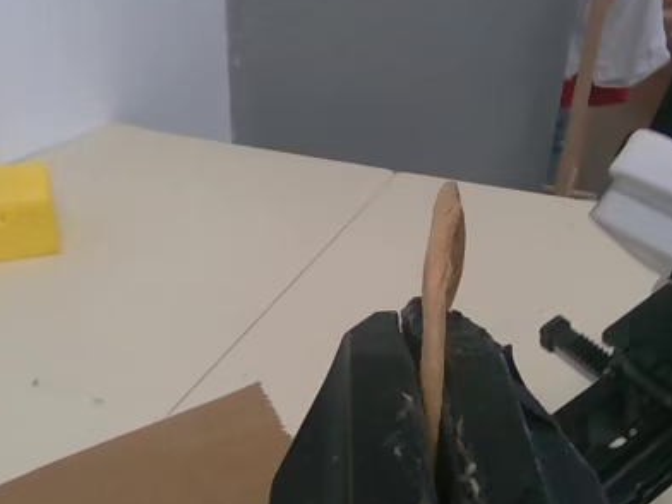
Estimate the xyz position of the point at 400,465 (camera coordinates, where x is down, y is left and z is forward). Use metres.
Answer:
(0.019, -0.006, 0.059)

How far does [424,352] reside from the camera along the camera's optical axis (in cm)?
7.4

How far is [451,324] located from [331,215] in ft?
1.84

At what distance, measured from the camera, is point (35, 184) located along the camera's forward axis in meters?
0.55

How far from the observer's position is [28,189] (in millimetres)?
537

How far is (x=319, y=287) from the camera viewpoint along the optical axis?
516 mm

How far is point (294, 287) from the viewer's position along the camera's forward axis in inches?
20.24

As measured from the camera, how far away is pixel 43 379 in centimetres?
40.4

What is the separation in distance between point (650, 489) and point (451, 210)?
5.25 inches

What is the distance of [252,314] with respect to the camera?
0.48 m

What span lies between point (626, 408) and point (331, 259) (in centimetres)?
38.1

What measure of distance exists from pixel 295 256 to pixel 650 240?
429 mm

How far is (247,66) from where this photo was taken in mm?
1046

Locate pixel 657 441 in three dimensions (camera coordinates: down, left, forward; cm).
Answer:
(5.2, -8.9, 18.2)

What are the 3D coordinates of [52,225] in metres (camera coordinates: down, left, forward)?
(-0.020, 0.220, 0.533)

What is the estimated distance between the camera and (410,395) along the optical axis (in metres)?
0.07

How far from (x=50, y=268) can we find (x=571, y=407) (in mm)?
438
